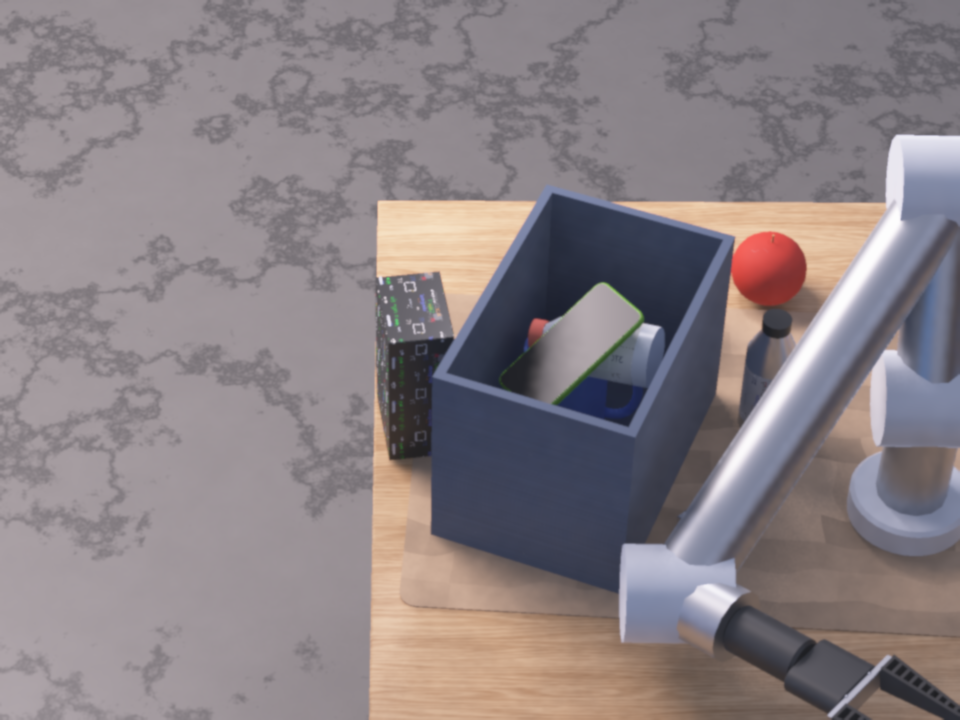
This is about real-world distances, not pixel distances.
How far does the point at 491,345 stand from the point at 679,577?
0.327m

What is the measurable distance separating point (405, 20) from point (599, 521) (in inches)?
78.91

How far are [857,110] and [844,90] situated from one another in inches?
2.13

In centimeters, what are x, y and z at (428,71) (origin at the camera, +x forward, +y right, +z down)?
(415.0, -8.5, -47.4)

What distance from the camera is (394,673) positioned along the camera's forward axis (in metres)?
2.380

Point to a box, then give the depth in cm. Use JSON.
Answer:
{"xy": [409, 357], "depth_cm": 247.5}

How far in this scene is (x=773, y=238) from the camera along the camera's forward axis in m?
2.707

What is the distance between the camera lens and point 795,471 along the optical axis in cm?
232.4

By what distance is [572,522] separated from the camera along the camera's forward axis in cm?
241.0

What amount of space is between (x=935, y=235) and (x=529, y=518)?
470 mm

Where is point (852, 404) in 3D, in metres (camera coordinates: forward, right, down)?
(2.646, 0.390, 0.047)

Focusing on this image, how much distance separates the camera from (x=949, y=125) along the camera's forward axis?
160.53 inches

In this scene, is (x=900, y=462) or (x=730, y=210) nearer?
(x=900, y=462)

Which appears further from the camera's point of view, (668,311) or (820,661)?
(668,311)

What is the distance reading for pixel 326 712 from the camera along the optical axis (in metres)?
3.204

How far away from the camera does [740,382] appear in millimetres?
2666

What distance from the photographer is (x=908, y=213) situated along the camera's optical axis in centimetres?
231.9
